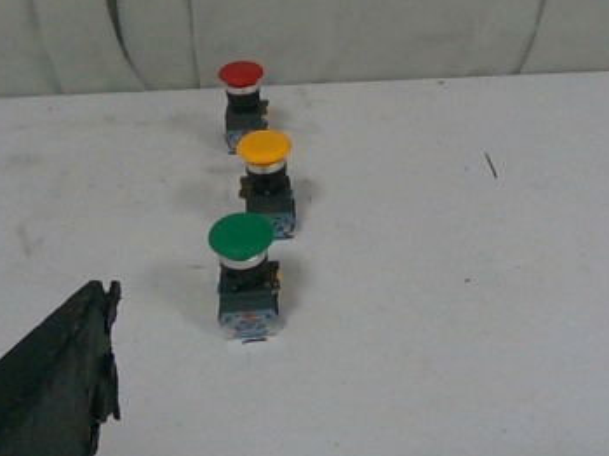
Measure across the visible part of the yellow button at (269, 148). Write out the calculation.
Physical span ≈ 3.6 cm
Endpoints: (237, 148), (289, 148)
Span in the image = 289 - 237 = 52 px
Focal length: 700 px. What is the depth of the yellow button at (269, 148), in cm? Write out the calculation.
Distance from the camera = focal length · physical span / span in the image = 700 · 3.6 / 52 = 48.5 cm
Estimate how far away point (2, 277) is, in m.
0.48
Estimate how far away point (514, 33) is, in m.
0.69
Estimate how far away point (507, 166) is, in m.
0.59
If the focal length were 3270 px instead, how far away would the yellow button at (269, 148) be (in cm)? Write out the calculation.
Distance from the camera = focal length · physical span / span in the image = 3270 · 3.6 / 52 = 226.4 cm
